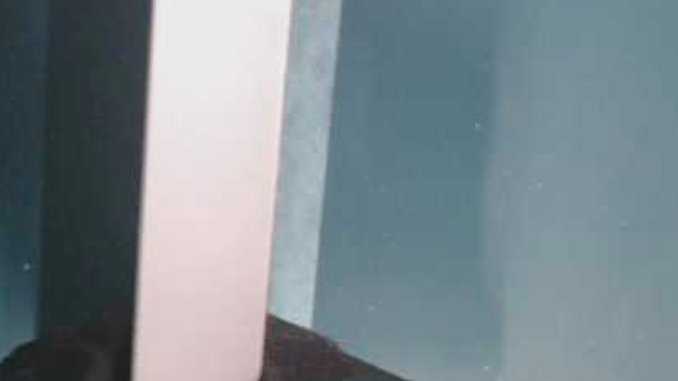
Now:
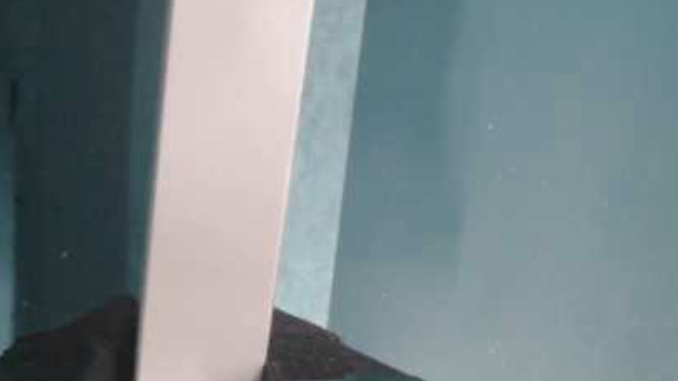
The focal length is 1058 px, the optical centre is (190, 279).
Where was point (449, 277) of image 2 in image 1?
[445, 297]
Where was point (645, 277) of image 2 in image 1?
[655, 293]
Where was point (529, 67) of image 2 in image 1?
[515, 67]
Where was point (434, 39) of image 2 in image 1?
[414, 39]
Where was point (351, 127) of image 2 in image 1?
[332, 133]
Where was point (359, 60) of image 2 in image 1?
[337, 61]
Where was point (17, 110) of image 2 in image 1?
out of view
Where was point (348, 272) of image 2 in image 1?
[336, 293]
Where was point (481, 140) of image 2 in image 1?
[470, 146]
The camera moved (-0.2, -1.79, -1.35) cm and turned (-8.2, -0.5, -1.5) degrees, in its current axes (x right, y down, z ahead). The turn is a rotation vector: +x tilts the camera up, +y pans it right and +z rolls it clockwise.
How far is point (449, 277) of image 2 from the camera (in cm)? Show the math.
Same point in image 1: (445, 297)
Lens distortion: small
Corrected for the turn = (445, 297) rotated by (8.2, 0.5, 1.5) degrees = (458, 152)
Shift in y = 152 - 277 = -125 px
Pixels from centre = 152 - 279 = -127 px
Depth = (focal length * move down - pixels from centre * move ahead) / shift = (1058 * (-1.79) - (-127) * (-1.35)) / (-125) = (-1893.82 - 171.45) / (-125) = -2065.27 / (-125) = 16.5 cm
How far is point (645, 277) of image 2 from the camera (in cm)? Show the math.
Same point in image 1: (655, 293)
Lens distortion: small
Corrected for the turn = (655, 293) rotated by (8.2, 0.5, 1.5) degrees = (671, 153)
Shift in y = 153 - 277 = -124 px
Pixels from centre = 153 - 279 = -126 px
Depth = (focal length * move down - pixels from centre * move ahead) / shift = (1058 * (-1.79) - (-126) * (-1.35)) / (-124) = (-1893.82 - 170.1) / (-124) = -2063.92 / (-124) = 16.6 cm
